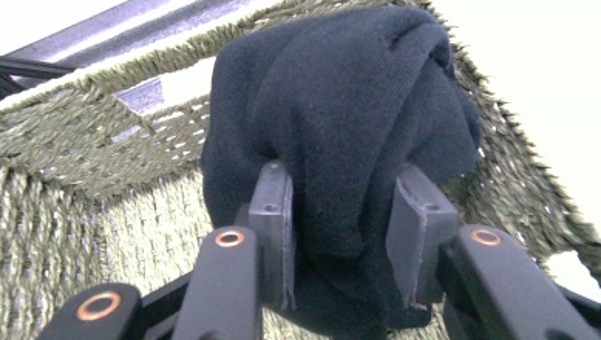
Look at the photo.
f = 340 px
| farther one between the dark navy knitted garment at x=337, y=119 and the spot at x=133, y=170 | The spot at x=133, y=170 |
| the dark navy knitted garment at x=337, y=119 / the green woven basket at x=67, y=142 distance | 7.5 inches |
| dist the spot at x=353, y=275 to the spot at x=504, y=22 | 11.0 inches |
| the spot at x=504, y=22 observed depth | 10.8 inches |
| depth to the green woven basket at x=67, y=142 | 7.9 inches |
